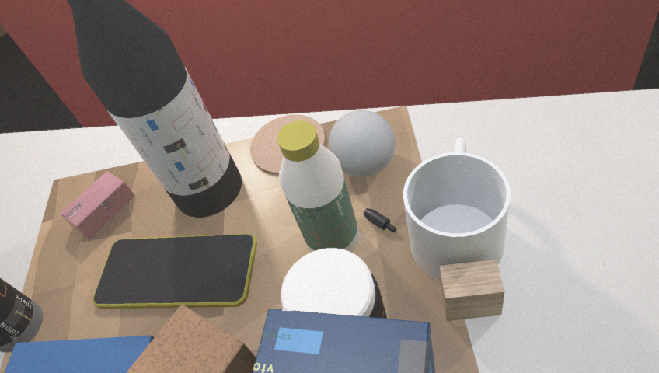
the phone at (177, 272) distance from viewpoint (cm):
51.9
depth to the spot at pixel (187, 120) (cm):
47.4
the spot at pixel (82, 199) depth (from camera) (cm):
57.7
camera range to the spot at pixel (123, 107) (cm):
43.9
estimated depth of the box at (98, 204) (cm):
56.8
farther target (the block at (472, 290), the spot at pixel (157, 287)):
spot at pixel (157, 287)
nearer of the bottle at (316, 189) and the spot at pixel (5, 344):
bottle at (316, 189)
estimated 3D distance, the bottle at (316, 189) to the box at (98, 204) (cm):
27.6
